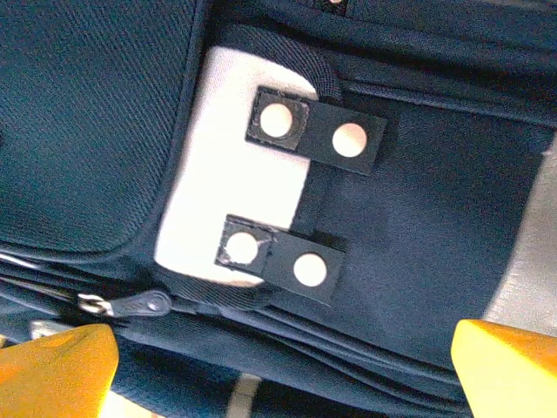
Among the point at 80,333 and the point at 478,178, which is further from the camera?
the point at 478,178

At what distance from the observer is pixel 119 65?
140 millimetres

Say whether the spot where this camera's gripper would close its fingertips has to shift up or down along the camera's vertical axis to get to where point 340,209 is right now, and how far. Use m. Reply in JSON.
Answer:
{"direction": "up", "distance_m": 0.035}

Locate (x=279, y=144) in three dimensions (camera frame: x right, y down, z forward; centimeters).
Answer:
(-0.1, -2.8, 14.9)

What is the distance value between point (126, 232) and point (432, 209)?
0.438ft

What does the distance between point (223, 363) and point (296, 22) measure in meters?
0.16

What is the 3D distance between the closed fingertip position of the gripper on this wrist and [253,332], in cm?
7.9

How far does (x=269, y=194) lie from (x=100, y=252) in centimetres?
8.0

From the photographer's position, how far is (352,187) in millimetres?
148

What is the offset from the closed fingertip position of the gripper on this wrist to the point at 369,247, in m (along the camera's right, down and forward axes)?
(0.038, -0.018, 0.056)

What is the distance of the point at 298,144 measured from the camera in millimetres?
148

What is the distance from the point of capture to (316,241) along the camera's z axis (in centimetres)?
15.3

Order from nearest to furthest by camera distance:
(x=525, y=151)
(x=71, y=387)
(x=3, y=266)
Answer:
1. (x=71, y=387)
2. (x=525, y=151)
3. (x=3, y=266)

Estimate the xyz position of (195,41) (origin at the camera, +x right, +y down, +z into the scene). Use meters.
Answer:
(-0.035, -0.069, 0.139)

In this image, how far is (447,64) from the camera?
13.8 centimetres

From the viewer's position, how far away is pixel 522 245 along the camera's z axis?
0.14 meters

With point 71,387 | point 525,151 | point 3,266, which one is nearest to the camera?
point 71,387

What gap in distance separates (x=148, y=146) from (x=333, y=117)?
0.08 m

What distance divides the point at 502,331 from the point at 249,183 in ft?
0.35

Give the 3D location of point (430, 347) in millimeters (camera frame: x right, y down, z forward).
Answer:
(67, 63, 152)

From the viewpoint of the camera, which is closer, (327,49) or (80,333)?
(80,333)

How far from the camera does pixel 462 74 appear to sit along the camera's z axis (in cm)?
13.8

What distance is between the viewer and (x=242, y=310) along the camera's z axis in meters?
0.16

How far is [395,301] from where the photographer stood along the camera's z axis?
0.15m

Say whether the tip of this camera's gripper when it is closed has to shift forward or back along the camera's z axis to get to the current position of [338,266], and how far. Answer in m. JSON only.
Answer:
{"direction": "forward", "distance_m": 0.057}

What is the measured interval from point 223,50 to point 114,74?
47 millimetres
